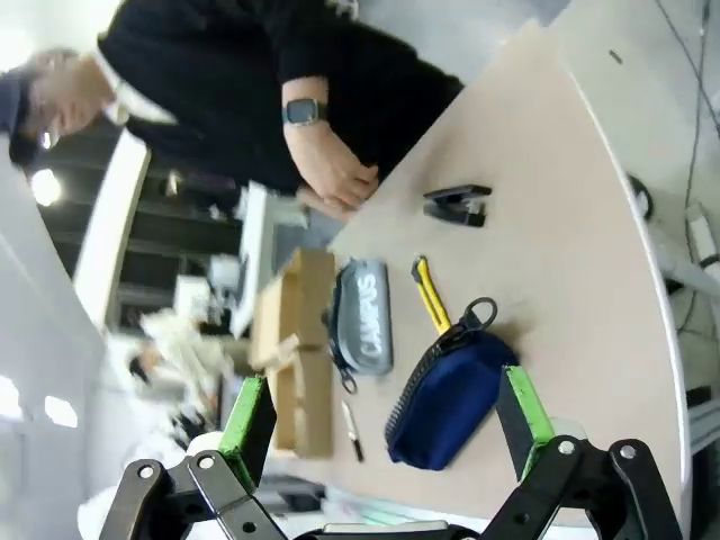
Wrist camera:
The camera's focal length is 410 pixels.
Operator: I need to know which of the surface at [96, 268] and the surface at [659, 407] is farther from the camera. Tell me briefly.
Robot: It would be the surface at [96, 268].
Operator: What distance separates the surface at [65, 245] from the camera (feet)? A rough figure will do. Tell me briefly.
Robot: The depth is 16 ft.
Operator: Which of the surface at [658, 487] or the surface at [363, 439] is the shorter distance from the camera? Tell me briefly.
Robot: Pretty sure it's the surface at [658, 487].
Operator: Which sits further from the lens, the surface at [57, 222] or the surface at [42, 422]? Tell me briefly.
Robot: The surface at [57, 222], by depth.
